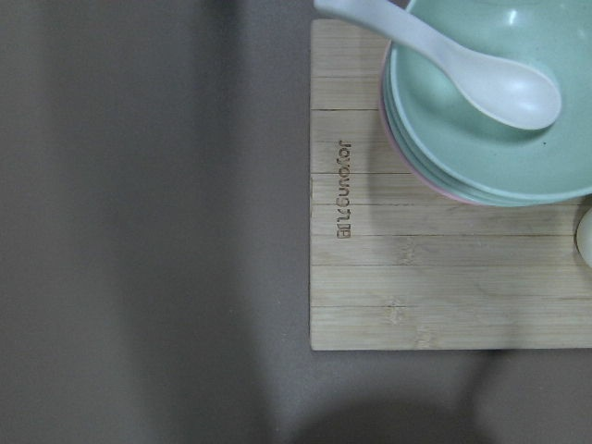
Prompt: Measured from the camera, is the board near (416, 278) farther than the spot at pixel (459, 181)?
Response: yep

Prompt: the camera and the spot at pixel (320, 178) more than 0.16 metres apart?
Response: yep

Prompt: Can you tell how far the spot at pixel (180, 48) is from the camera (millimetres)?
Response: I'd say 314 millimetres.

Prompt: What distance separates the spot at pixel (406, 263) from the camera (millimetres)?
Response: It's about 320 millimetres away.

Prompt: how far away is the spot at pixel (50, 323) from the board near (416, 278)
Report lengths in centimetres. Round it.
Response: The distance is about 28 centimetres.

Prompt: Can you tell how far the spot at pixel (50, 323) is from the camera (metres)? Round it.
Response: The camera is 0.33 metres from the spot at pixel (50, 323).

